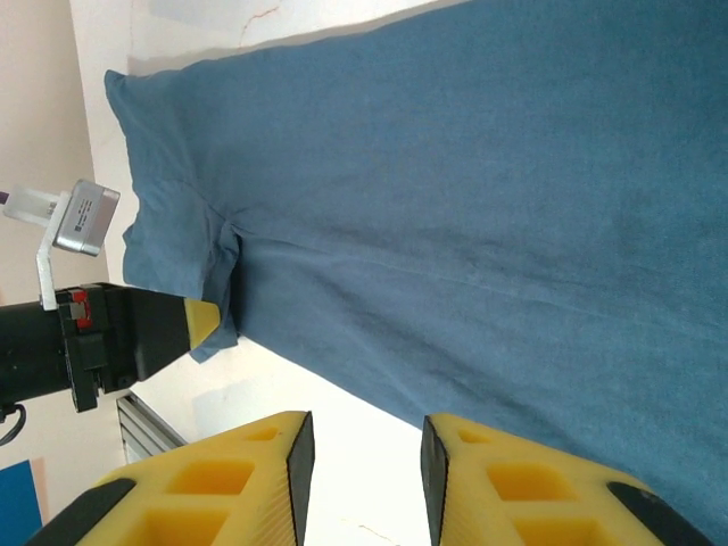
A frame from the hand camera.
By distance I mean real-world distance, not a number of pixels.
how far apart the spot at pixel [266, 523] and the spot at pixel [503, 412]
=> around 178 mm
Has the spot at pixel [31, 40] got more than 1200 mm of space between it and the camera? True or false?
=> false
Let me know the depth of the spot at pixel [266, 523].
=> around 57 mm
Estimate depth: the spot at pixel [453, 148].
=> around 209 mm
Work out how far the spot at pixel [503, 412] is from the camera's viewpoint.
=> around 212 mm
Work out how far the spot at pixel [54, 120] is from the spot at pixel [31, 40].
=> around 101 mm
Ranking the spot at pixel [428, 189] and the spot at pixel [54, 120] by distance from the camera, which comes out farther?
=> the spot at pixel [54, 120]
